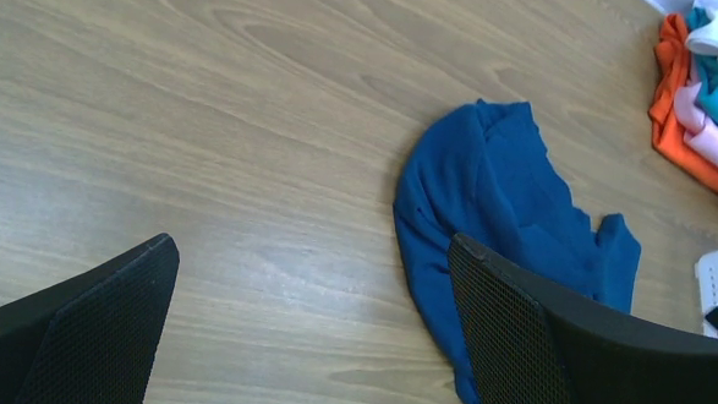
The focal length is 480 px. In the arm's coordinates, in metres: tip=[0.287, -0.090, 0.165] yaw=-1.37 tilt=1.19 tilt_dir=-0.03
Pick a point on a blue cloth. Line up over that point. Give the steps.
Blue cloth: at (480, 179)
Going straight down, the gripper lands at: (186, 275)
Error right in the picture ≈ 0.192 m
Error up in the picture ≈ 0.072 m
Picture right, in the arm's axes = (cos(yaw), sin(yaw)) = (cos(-1.37), sin(-1.37)) = (0.199, -0.980)
Picture up, in the arm's axes = (-sin(yaw), cos(yaw)) = (0.980, 0.199)
Move = error right · picture right + error up · picture up = 0.192 · (0.199, -0.980) + 0.072 · (0.980, 0.199) = (0.109, -0.174) m
Goal = tip + move = (0.287, -0.090) + (0.109, -0.174) = (0.396, -0.264) m
Distance to move = √(0.109² + (-0.174)²) = 0.205 m
Already lined up (within 0.02 m)? 0.205 ≥ 0.02, so no
